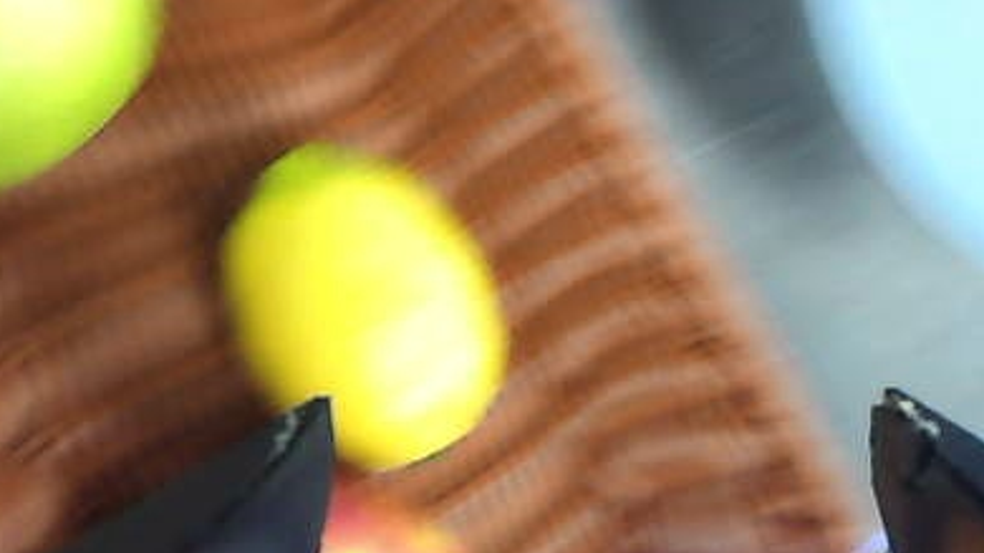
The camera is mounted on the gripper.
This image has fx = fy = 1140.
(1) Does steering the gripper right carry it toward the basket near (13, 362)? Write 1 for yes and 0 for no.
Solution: 0
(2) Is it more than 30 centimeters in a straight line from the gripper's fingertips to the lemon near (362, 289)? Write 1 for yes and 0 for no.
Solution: 0
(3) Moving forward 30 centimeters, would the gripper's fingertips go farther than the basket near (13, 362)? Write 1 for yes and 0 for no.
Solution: 1
